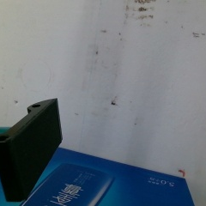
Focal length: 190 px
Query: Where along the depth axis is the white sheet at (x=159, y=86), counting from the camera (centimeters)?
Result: 25.2 cm
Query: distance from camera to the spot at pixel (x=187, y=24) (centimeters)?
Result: 23.6 cm
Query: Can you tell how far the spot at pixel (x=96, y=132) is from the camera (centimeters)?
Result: 28.1 cm
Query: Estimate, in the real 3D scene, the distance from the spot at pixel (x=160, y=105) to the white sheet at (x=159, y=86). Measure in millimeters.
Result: 26 mm
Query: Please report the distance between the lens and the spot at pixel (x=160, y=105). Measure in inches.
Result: 10.0 in
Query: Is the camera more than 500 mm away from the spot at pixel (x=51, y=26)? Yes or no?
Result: No
